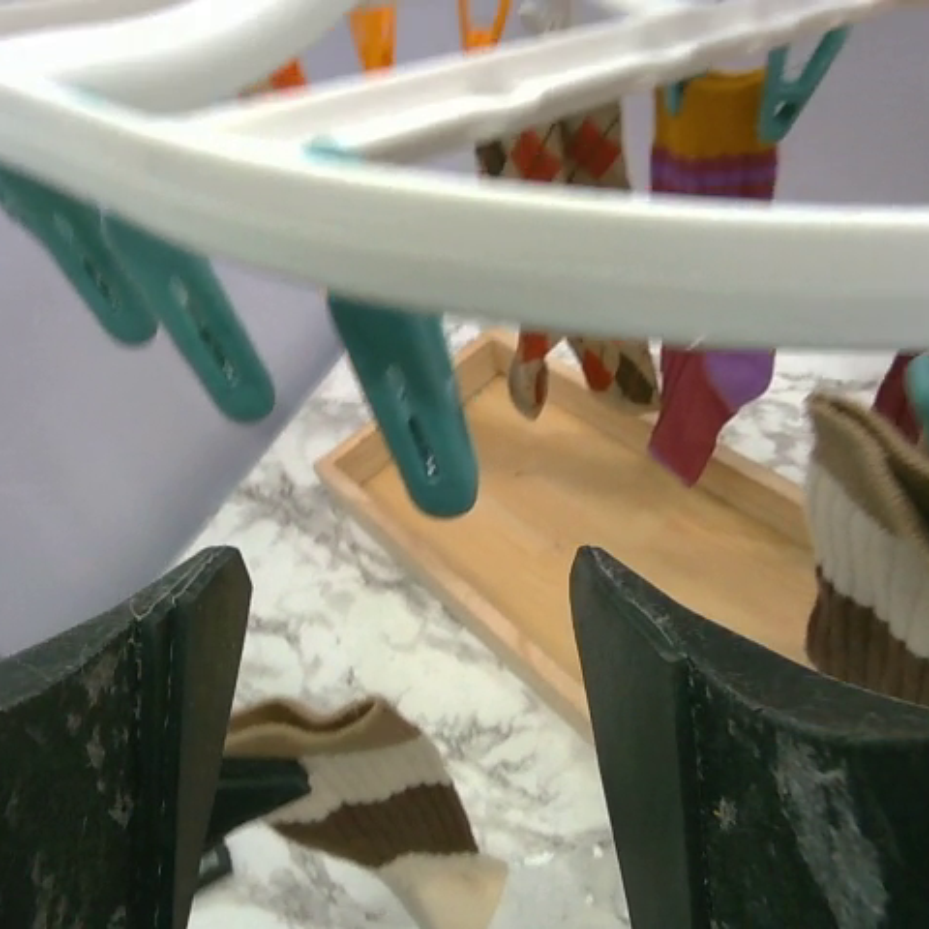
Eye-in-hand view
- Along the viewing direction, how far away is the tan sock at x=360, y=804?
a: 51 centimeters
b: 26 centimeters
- b
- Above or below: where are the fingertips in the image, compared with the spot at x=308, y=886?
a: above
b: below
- a
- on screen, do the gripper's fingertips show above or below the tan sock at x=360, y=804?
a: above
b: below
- a
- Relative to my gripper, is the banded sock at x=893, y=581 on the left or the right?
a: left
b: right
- b
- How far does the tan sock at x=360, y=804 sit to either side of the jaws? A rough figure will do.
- 2 centimeters left
